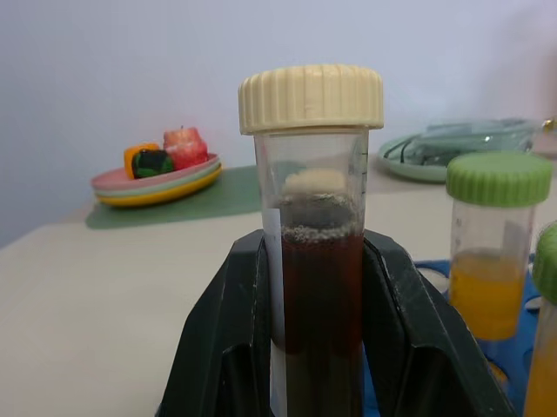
1. How much distance separates the camera from the point at x=406, y=291?
6.5 cm
2. Tell me the distance between the camera and the point at x=489, y=270.
13.8 cm
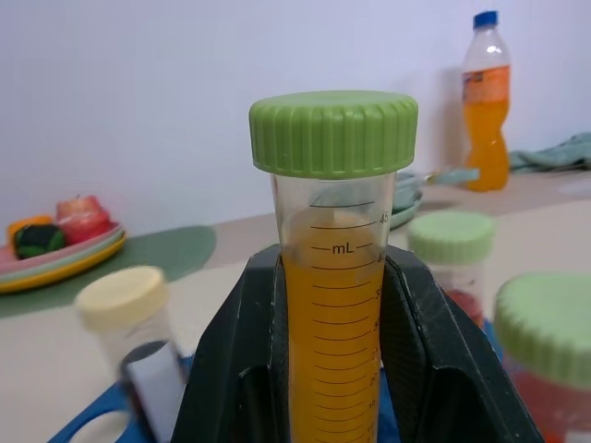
3. How much distance separates the camera from the point at x=555, y=371?
8.5 cm
4. Tell me the distance between the camera and the point at x=374, y=267.
8.0 cm
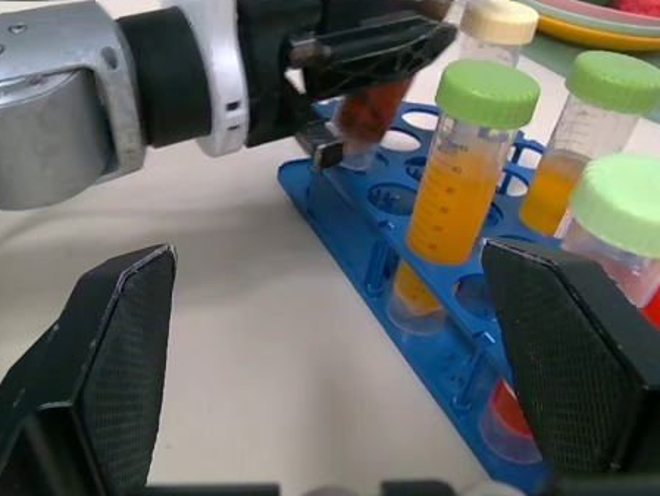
5. How much distance separates the camera from the point at x=83, y=119?
18.4 cm
6. Tell me the distance between the camera and the point at x=235, y=236.
30.1 cm
